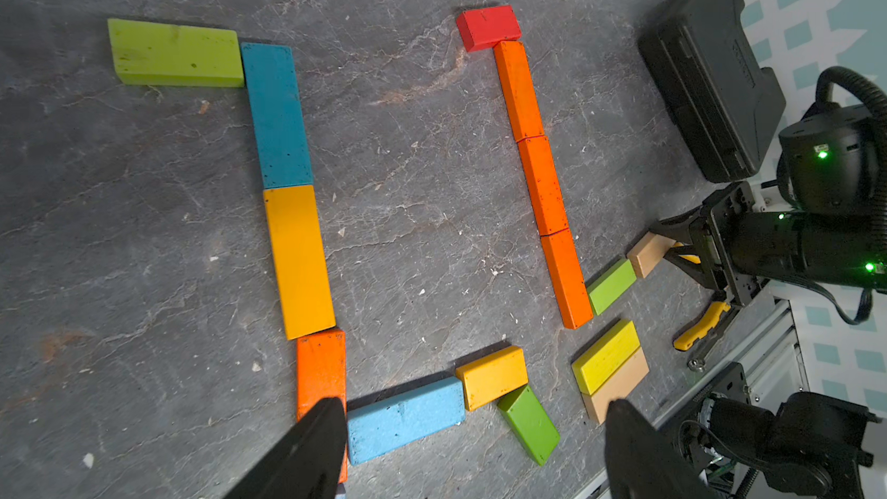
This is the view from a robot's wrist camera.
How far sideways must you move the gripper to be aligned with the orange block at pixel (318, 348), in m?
0.099 to the left

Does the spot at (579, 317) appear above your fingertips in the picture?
yes

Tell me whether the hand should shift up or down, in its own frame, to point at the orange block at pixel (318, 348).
down

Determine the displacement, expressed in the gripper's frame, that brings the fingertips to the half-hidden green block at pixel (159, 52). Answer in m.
0.180 to the left, 0.076 up, 0.160 forward

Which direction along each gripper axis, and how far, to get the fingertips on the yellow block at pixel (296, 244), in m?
0.113 to the left, 0.029 down, 0.134 forward

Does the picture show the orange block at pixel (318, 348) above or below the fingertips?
above

